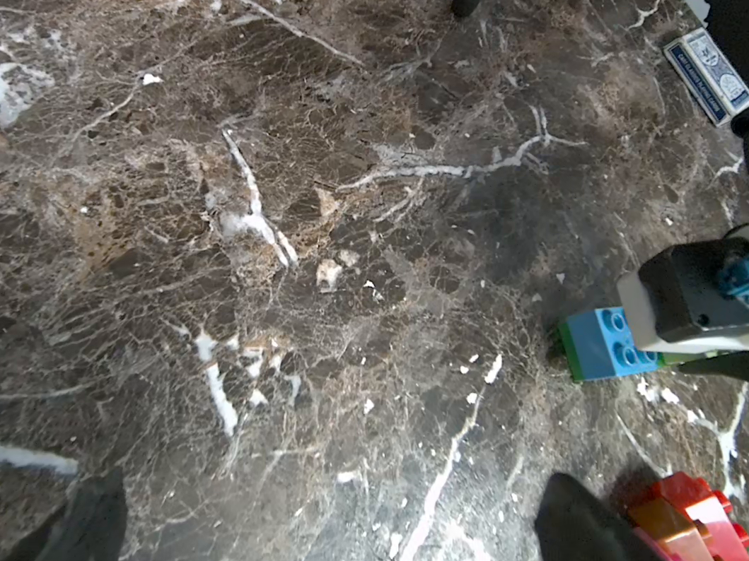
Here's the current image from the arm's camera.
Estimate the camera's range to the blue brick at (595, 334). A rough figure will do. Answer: 250 millimeters.
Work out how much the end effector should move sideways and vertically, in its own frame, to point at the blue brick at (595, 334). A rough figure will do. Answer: Right 144 millimeters; down 73 millimeters.
